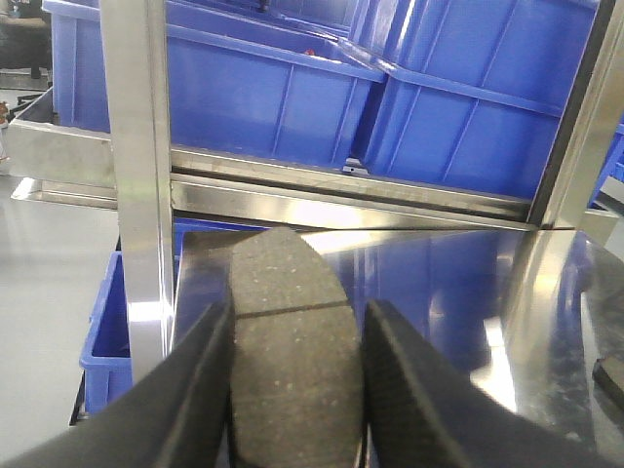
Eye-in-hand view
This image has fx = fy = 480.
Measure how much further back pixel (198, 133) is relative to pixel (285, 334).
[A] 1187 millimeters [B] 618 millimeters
[B]
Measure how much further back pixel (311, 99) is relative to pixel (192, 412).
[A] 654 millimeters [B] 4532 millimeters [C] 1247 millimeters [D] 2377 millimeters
[A]
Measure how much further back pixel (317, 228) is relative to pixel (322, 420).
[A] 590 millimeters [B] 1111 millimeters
[A]
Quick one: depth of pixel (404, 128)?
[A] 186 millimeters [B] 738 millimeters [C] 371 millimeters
[B]
